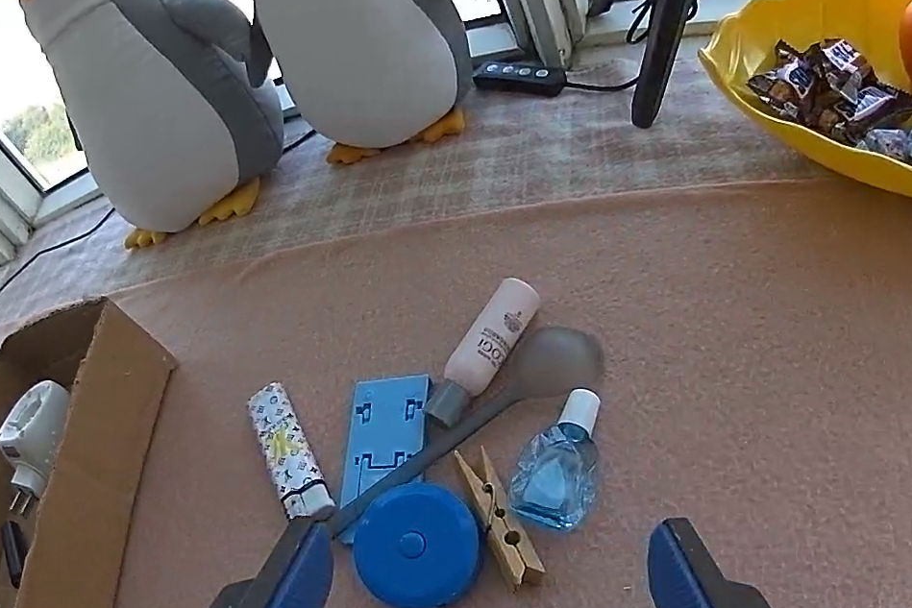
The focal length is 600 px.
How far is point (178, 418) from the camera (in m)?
0.316
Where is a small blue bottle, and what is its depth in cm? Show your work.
Pixel: (552, 492)
Edges: (527, 444), (598, 470)
Span in pixels = √((598 - 527)² + (470 - 444)²) = 76 px
Actual span ≈ 2.8 cm
Distance from the camera = focal length × actual span / span in pixels = 600 × 2.8 / 76 = 22.1 cm
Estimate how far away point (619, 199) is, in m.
0.298
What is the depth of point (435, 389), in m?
0.268
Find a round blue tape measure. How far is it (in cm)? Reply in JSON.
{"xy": [418, 539], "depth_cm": 21.6}
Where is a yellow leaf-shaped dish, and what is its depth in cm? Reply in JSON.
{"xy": [861, 14], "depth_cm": 28.0}
